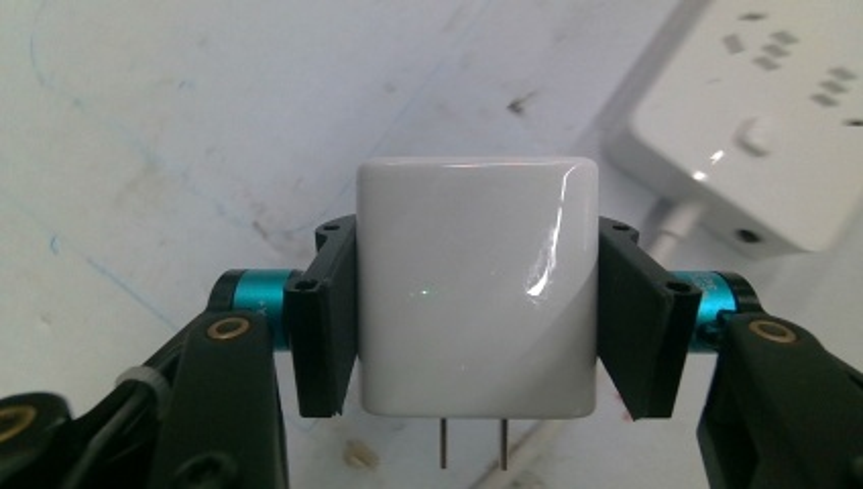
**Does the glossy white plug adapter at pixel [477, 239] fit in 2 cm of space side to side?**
no

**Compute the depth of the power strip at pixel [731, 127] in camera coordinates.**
roughly 16.5 cm

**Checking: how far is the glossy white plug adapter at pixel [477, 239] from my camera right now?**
roughly 8.8 cm

